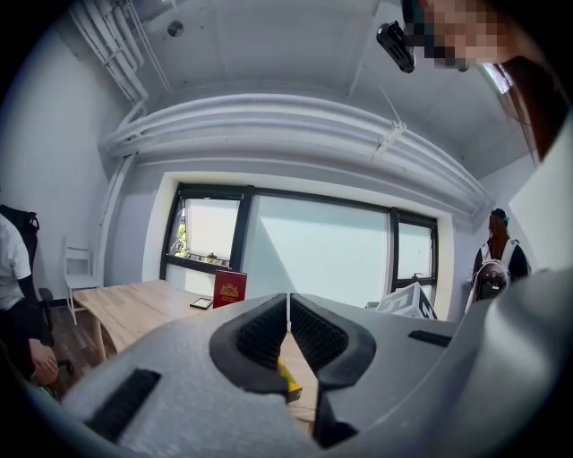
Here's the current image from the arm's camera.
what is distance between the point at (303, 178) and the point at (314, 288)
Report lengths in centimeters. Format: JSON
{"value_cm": 105.8}
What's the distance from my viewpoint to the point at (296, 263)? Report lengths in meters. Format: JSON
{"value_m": 1.318}
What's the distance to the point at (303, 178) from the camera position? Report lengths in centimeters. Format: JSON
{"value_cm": 110.4}
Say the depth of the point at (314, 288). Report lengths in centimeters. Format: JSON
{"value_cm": 128.0}
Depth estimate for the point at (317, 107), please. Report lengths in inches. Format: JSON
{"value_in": 25.3}
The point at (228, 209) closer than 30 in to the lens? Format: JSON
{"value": false}
